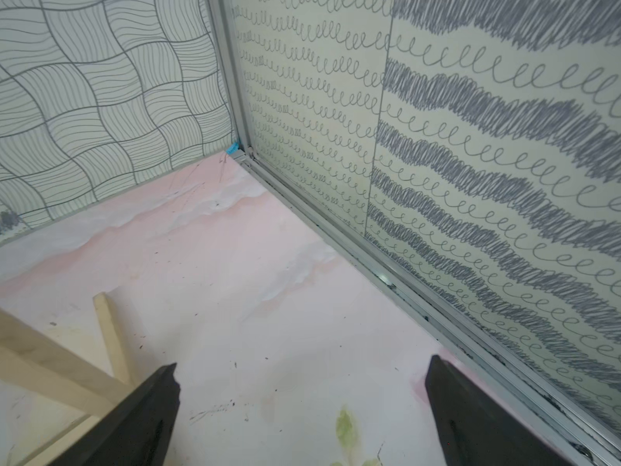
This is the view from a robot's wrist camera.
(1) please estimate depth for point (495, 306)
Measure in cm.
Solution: 29.3 centimeters, roughly.
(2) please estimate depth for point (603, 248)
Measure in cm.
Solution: 19.7 centimeters, roughly.
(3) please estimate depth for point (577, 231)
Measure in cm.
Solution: 20.4 centimeters, roughly.
